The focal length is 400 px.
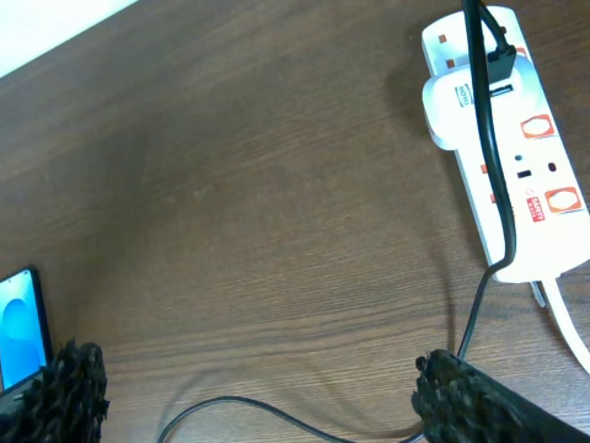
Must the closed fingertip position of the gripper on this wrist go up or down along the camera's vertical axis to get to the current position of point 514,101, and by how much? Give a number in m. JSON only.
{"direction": "up", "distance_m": 0.112}

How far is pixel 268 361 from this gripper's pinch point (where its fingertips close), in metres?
0.267

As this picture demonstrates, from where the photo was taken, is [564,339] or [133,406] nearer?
[564,339]

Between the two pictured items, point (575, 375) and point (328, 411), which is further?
point (328, 411)

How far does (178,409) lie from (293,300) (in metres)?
0.151

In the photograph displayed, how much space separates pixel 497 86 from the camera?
269 millimetres

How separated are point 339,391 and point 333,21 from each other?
331 mm

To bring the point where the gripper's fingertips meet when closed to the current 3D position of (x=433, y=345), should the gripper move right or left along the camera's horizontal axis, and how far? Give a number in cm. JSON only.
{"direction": "right", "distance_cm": 11.2}

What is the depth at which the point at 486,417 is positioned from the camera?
71 millimetres

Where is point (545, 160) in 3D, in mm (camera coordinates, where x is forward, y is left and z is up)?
(285, -172, 42)

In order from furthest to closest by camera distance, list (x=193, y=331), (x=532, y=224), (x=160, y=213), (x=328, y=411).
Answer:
(x=160, y=213) → (x=193, y=331) → (x=328, y=411) → (x=532, y=224)

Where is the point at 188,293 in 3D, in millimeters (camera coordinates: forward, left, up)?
(380, 103, -69)

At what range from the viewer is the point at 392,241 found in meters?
0.332

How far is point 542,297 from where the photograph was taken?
295 mm

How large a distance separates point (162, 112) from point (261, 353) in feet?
0.886

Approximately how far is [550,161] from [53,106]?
1.722 ft

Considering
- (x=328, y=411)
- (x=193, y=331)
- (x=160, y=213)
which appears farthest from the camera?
(x=160, y=213)

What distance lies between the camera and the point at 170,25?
43.8 centimetres

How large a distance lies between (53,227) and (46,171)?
7.2 centimetres

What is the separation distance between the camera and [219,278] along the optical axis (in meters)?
0.372

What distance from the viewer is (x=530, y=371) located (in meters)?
0.291

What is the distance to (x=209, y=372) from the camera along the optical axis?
0.362 meters

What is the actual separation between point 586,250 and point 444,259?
0.089m

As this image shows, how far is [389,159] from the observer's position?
0.343m

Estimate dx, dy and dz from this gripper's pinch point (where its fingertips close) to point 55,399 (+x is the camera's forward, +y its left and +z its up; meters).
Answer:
(-0.025, 0.037, 0.002)

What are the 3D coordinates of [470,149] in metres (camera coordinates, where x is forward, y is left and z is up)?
(0.299, -0.127, 0.052)
